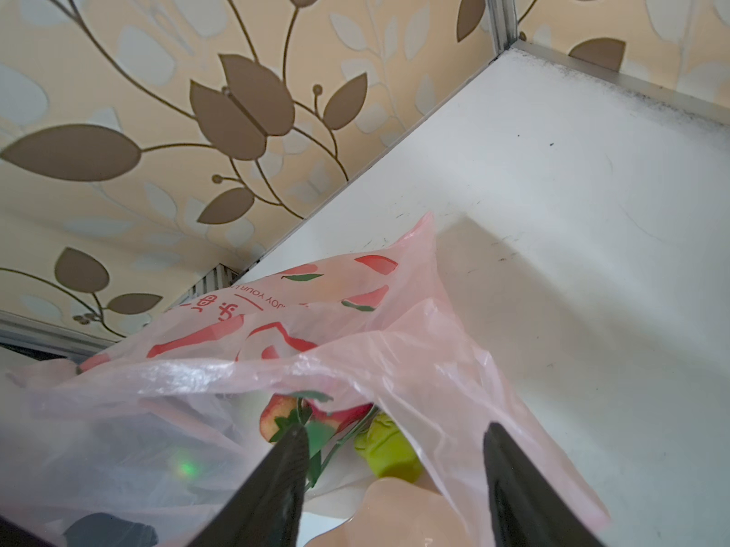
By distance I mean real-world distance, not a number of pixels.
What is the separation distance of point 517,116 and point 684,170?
22.7 centimetres

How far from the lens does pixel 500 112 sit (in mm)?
479

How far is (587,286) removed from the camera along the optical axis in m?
0.308

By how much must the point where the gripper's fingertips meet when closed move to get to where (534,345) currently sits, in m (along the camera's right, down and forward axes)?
(0.172, 0.023, 0.216)

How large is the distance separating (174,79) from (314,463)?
0.524 m

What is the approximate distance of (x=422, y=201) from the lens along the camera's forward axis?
1.570 feet

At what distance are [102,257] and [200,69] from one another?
1.233ft

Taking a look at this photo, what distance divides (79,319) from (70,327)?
26 millimetres

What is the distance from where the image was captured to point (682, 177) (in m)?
0.305

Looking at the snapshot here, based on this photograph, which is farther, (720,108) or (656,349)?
(720,108)

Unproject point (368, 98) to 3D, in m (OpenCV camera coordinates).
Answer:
(0.010, -0.309, 0.571)

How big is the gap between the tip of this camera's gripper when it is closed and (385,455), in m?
0.225

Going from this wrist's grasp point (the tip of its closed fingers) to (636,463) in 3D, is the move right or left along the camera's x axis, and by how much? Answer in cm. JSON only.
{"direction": "right", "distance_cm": 21.6}

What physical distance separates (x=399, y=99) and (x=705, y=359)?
571mm

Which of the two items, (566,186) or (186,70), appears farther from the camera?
(186,70)

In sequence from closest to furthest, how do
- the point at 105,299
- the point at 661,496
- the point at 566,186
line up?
the point at 661,496, the point at 566,186, the point at 105,299

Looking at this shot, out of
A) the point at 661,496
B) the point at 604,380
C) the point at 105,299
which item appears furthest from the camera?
the point at 105,299

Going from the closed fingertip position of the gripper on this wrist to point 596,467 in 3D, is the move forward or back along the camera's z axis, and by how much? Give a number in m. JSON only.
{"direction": "forward", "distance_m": 0.153}

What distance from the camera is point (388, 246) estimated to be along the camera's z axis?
0.445 m

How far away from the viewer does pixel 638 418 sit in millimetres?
246

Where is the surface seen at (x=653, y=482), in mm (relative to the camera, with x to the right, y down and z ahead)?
(230, 157, 226)

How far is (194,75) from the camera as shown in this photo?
1.543 ft

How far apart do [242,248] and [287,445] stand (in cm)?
66.3

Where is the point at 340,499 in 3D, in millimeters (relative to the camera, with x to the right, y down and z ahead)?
(-25, 229, 339)

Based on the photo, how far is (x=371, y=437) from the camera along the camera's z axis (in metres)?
0.311

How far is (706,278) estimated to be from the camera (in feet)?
0.853

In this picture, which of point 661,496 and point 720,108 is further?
point 720,108
